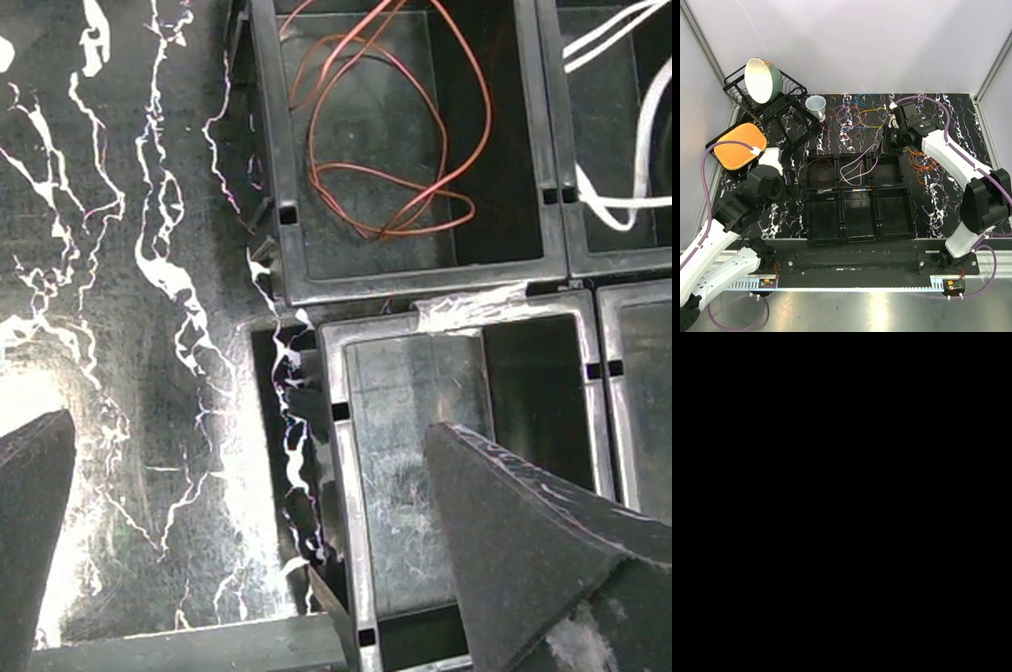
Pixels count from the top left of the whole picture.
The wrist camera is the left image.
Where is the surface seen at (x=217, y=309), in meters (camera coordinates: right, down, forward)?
(-0.059, -0.013, 0.318)

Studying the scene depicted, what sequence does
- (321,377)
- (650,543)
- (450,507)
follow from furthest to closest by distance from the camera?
(321,377)
(450,507)
(650,543)

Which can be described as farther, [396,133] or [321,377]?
[396,133]

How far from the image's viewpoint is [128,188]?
1.013 feet

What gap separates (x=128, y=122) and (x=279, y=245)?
0.122 m

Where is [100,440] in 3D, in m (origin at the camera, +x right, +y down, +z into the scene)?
(-0.113, 0.050, 0.301)

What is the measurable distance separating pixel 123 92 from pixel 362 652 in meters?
0.274

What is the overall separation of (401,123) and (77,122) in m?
0.163

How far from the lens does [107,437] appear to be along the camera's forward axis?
0.302m

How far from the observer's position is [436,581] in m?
0.343

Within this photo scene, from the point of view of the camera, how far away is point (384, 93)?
1.124 feet

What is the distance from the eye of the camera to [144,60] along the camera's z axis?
0.313m

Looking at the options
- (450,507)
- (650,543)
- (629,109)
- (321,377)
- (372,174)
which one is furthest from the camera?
(629,109)

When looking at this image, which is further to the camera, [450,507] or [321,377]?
[321,377]

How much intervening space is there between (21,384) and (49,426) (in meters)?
0.192

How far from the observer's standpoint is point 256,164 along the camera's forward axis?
1.070ft

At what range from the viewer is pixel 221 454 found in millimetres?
316

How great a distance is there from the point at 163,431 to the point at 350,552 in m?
0.113

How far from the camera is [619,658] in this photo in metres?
0.078

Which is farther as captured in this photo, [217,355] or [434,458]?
[217,355]

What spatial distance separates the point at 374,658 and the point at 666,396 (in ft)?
0.753

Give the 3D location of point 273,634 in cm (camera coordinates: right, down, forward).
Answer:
(-3.2, 15.2, 32.5)

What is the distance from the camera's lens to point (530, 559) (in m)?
0.101
